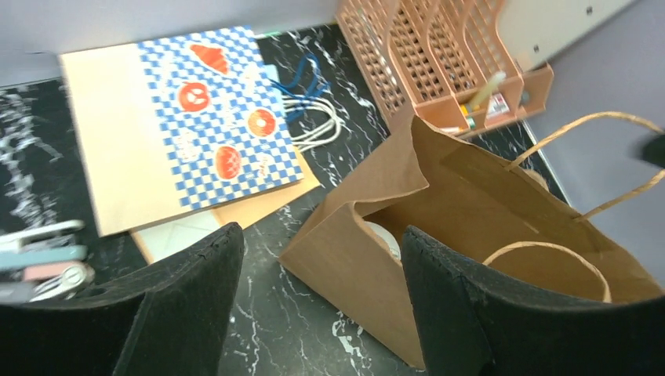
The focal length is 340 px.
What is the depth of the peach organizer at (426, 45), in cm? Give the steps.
Real size ≈ 36.1 cm
Opposite edges: (360, 68), (551, 68)
Size in pixels = 551 - 360 = 191 px
Depth = focal length * real size / size in pixels = 340 * 36.1 / 191 = 64.3 cm
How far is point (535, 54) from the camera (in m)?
0.605
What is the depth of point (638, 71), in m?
0.541
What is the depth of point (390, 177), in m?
0.272
